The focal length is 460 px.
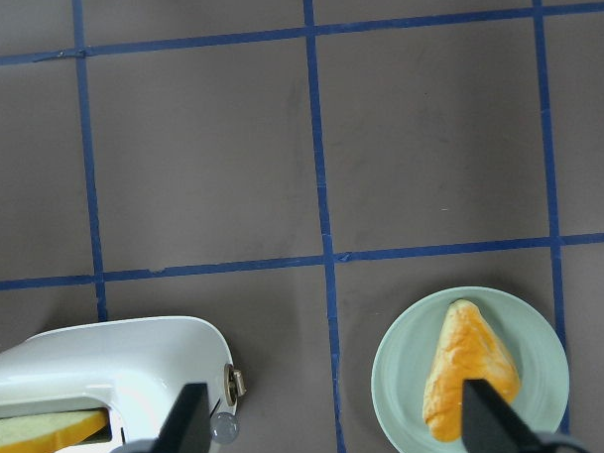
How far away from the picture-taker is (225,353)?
0.463m

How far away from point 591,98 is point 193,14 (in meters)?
0.421

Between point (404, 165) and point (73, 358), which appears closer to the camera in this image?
point (73, 358)

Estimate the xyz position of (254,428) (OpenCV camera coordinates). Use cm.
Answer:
(-5.1, 21.7, 49.1)

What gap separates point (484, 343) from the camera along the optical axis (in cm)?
44.3

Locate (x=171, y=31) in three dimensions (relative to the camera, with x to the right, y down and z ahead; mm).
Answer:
(-136, -204, 476)

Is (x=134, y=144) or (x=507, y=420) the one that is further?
(x=134, y=144)

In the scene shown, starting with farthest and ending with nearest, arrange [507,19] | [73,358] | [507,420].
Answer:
[507,19]
[73,358]
[507,420]

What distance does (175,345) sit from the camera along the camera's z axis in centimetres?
38.5

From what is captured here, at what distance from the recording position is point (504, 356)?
1.471 feet

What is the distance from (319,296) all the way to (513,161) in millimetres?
246

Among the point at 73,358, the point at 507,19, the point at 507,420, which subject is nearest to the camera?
the point at 507,420

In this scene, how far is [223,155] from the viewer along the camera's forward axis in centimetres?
48.1

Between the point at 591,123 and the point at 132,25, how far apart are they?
48.8 centimetres

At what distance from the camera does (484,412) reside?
0.123m

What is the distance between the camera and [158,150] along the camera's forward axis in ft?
1.582

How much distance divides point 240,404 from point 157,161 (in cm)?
27.4

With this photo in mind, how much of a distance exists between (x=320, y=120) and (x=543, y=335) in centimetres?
31.5

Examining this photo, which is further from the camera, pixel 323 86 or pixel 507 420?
pixel 323 86

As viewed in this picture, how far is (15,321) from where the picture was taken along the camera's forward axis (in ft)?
1.613

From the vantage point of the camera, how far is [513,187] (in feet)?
1.560

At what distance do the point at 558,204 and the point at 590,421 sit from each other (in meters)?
0.233

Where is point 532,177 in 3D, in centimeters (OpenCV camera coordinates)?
(23.9, -5.0, 47.5)
